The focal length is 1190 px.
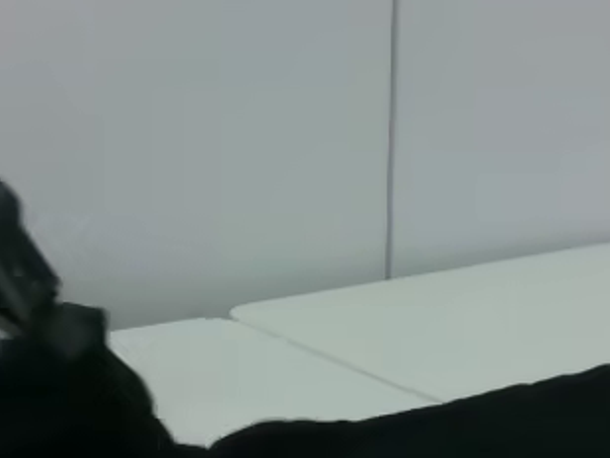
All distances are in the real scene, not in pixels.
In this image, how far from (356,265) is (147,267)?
0.197m

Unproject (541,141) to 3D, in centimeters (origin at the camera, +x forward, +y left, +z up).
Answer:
(111.5, -21.5, 7.9)

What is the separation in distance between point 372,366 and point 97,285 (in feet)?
0.823

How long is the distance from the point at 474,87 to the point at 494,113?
33 millimetres

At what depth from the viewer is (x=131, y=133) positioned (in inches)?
35.66

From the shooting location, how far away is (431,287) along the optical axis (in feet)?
3.273

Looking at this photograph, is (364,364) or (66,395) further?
(364,364)

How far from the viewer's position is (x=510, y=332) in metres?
0.852

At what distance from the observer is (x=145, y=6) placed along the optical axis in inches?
35.24

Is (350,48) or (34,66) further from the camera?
(350,48)

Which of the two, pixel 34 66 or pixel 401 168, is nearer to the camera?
pixel 34 66

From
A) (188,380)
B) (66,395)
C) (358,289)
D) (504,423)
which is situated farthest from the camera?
(358,289)

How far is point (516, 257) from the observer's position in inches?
44.23

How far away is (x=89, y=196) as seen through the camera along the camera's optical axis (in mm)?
896

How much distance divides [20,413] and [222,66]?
45.3 centimetres

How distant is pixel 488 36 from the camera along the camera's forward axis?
3.489ft

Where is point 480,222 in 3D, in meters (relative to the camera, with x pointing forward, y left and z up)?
(1.095, -0.158, 0.006)

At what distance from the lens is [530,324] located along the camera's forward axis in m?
0.871

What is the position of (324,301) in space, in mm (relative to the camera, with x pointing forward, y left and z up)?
(951, -16, -57)

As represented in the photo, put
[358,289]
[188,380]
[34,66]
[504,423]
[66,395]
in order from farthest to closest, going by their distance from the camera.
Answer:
[358,289] → [34,66] → [188,380] → [504,423] → [66,395]

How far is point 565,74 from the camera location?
1.116 metres

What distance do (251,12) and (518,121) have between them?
289 mm

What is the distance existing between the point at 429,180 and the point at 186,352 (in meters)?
0.341
